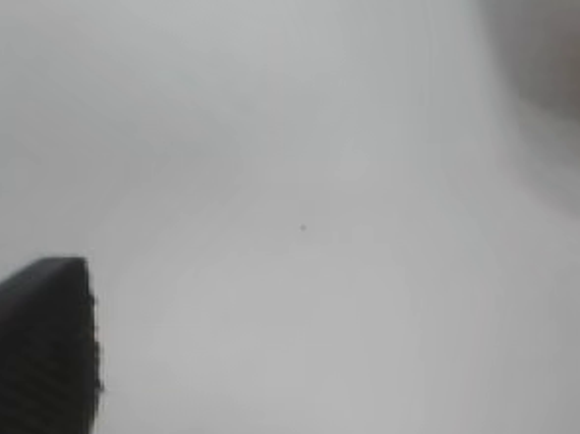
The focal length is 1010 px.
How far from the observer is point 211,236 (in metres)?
0.433

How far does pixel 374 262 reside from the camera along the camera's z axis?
423 mm

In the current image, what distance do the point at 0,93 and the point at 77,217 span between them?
0.268ft

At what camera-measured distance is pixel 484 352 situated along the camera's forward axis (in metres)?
0.398

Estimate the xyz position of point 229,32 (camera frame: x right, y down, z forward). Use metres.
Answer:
(-0.030, -0.091, 0.498)

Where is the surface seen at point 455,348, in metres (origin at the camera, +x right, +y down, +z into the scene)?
(0.065, 0.051, 0.399)

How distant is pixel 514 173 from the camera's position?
445mm

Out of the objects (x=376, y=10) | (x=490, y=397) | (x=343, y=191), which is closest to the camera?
(x=490, y=397)

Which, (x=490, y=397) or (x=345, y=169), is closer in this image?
(x=490, y=397)

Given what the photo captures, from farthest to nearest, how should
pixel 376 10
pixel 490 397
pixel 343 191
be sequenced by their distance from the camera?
1. pixel 376 10
2. pixel 343 191
3. pixel 490 397

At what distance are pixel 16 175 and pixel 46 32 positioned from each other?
85mm

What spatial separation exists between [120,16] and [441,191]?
0.606ft

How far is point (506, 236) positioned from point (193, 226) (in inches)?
5.19

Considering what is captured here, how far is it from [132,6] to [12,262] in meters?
0.149

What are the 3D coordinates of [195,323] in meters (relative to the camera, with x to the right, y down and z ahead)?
(-0.036, 0.041, 0.411)

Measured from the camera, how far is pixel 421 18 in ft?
1.639

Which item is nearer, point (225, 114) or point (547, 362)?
point (547, 362)

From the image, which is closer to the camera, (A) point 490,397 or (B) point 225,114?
(A) point 490,397

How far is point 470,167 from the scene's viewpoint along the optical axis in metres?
0.448

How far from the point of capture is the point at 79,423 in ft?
0.409

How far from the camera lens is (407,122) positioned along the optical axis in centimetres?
46.3

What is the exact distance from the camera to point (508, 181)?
1.454 ft

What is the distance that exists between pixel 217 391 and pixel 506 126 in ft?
0.581
